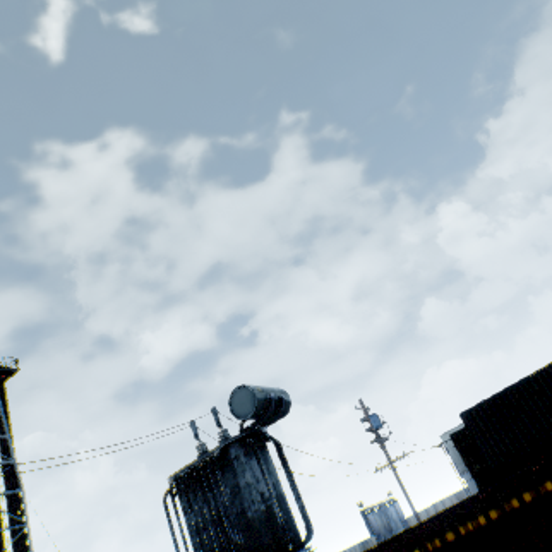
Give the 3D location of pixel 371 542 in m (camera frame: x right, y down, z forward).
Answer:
(10.56, 28.55, 63.03)

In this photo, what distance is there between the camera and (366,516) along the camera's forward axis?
65948 millimetres

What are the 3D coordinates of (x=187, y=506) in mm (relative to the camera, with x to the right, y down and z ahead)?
(-2099, 5543, 14260)

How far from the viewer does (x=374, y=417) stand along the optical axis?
3251 cm

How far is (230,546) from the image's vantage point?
13.5 meters

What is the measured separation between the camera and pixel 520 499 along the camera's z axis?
13.3 m

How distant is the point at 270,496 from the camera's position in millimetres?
13125

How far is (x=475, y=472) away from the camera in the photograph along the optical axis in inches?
1246

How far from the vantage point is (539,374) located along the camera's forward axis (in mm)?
24574

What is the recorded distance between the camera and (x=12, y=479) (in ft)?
139

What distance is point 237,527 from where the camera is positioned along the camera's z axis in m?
12.9
